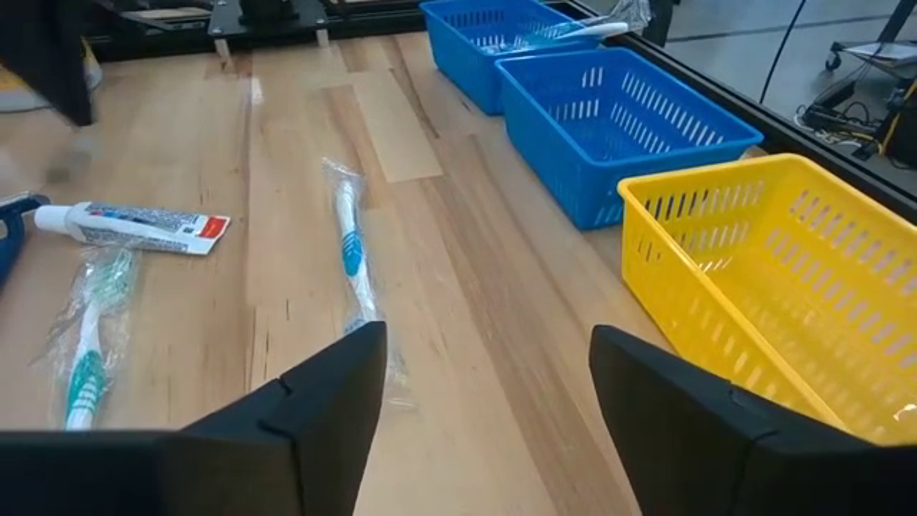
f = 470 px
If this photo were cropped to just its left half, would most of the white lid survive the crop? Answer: yes
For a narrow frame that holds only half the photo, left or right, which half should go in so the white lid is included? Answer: left
